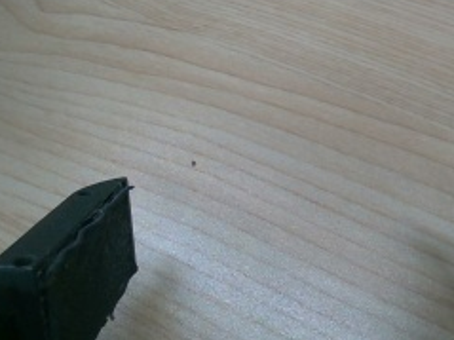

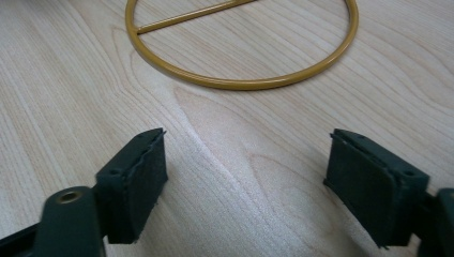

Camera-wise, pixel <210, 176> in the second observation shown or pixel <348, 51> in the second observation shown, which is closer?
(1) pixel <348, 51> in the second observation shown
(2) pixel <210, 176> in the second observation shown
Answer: 2
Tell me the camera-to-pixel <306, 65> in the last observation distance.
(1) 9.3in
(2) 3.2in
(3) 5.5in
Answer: 3
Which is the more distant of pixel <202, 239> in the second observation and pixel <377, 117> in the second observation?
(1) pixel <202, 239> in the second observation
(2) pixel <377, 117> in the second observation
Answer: 2
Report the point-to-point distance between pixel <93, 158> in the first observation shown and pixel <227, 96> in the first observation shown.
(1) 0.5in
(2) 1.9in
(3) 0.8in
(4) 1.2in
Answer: 2
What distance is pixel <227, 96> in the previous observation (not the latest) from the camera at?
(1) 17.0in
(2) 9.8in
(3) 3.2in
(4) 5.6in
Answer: 4
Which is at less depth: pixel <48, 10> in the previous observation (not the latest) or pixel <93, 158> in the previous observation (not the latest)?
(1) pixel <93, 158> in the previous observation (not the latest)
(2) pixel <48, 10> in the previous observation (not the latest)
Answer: 1
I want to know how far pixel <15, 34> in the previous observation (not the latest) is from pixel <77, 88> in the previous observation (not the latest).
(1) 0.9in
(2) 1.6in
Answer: 2
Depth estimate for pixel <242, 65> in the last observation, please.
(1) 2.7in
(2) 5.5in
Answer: 2
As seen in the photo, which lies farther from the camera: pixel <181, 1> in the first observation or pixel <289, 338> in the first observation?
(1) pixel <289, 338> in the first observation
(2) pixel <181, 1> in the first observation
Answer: 2
